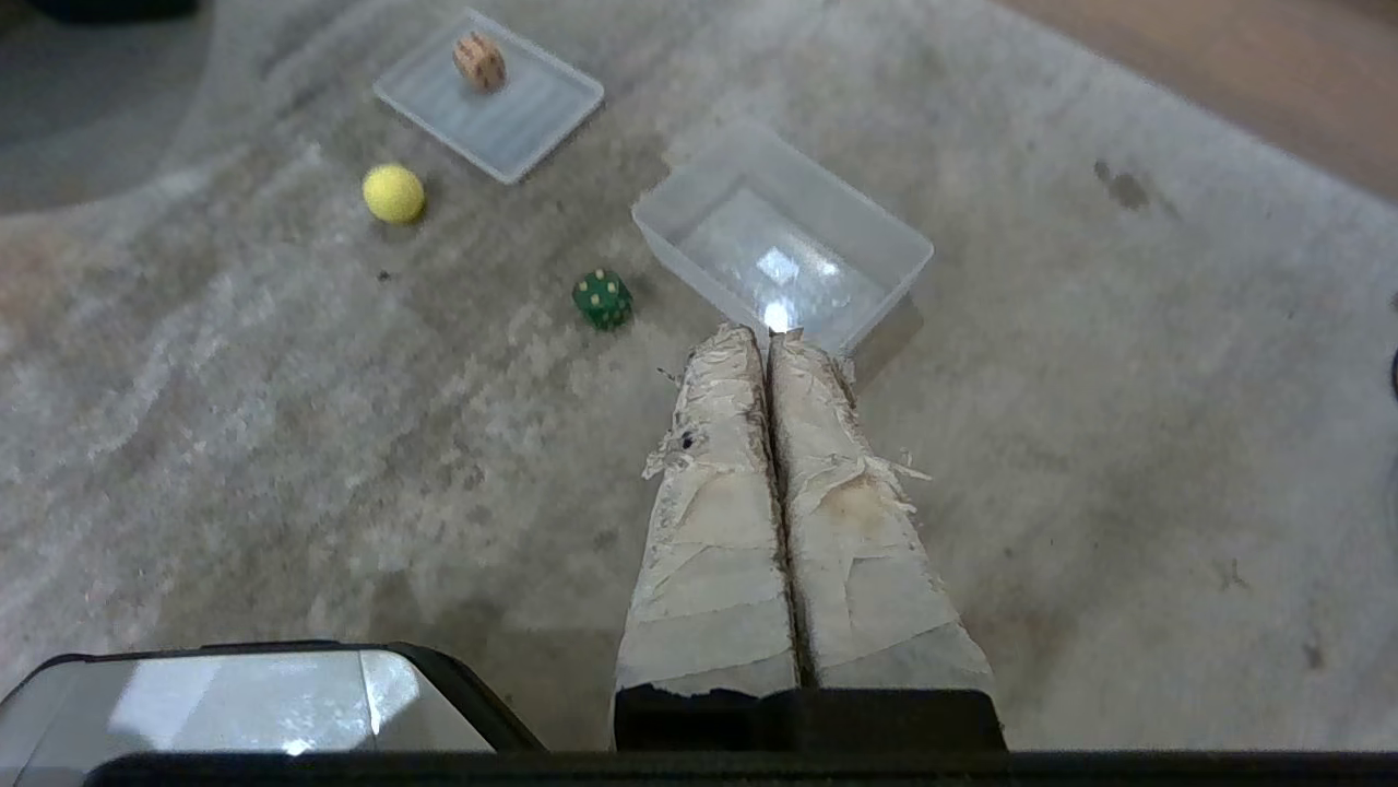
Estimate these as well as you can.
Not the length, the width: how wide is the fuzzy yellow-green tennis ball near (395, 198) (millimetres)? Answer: about 68 mm
